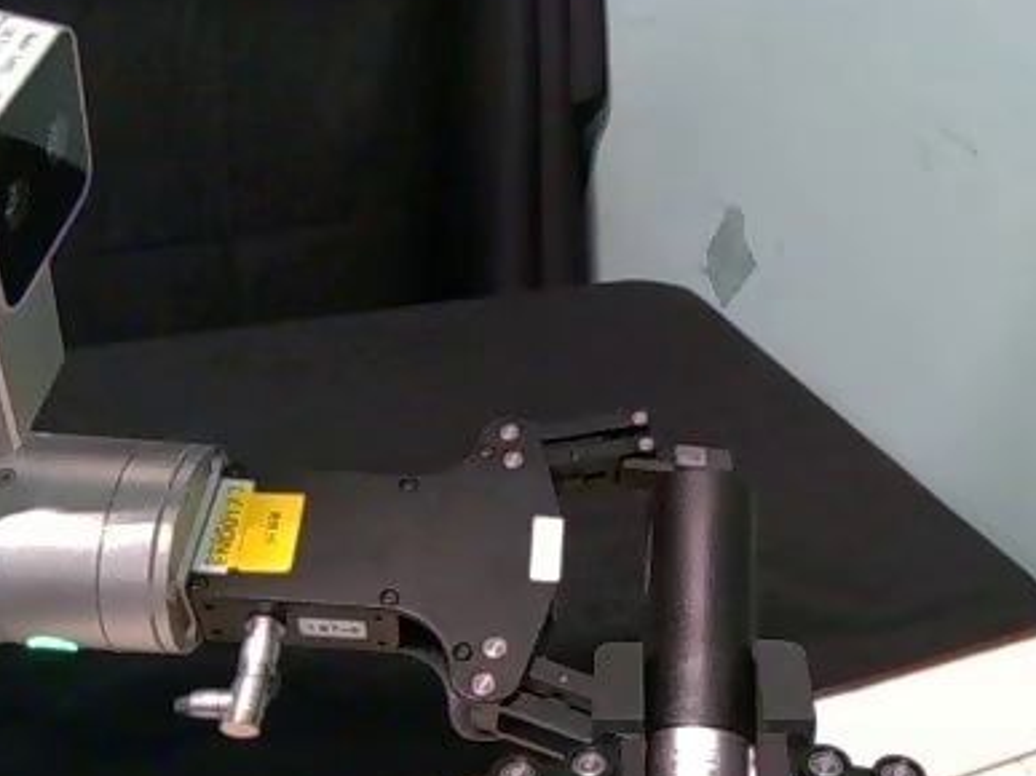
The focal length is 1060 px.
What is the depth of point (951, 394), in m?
0.560
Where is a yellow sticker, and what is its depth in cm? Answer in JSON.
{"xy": [261, 523], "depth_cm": 29.2}
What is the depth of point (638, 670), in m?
0.158
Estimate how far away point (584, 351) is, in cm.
71.1
